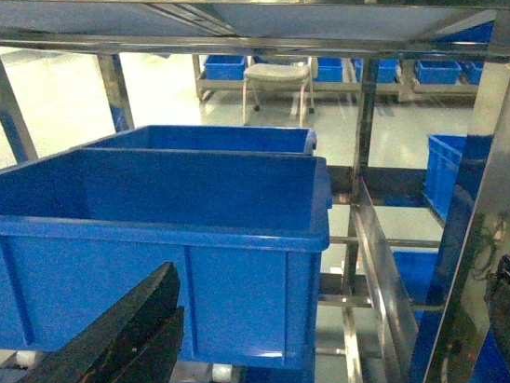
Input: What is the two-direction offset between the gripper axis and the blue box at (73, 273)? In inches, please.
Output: Left 9.7 inches, then down 8.0 inches.
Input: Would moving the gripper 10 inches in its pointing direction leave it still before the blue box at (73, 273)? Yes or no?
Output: No.
